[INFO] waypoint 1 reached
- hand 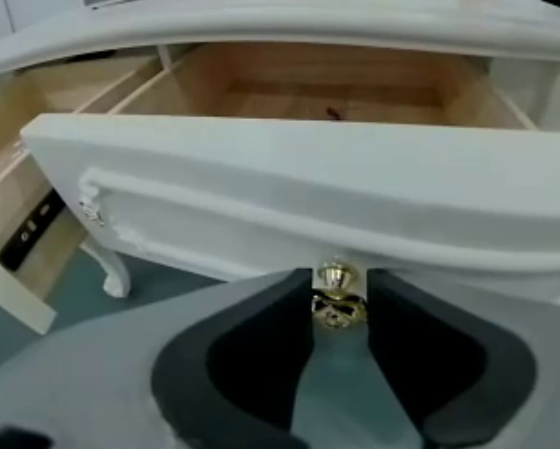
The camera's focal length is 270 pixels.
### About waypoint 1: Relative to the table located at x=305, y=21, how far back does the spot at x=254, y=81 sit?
About 210 millimetres further away.

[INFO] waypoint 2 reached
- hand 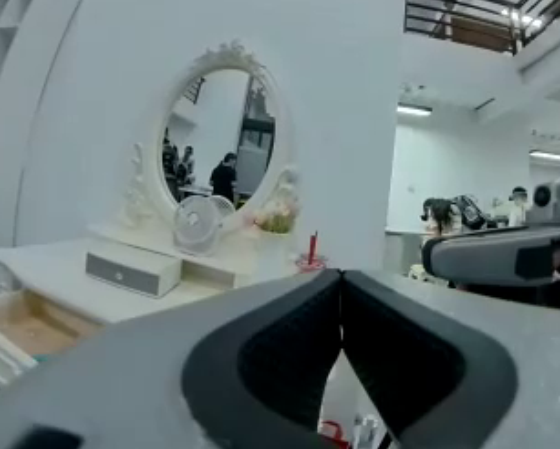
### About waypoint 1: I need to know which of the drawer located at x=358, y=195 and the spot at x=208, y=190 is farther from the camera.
The spot at x=208, y=190 is the farther one.

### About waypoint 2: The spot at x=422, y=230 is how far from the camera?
The spot at x=422, y=230 sits about 3572 millimetres away.

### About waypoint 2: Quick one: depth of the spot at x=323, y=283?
Its depth is about 108 millimetres.

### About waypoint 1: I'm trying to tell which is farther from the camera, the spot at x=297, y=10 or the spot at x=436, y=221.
The spot at x=297, y=10 sits farther back.

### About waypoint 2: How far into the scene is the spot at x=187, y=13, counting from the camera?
938 millimetres.

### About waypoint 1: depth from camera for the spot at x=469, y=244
Estimated at 96 millimetres.

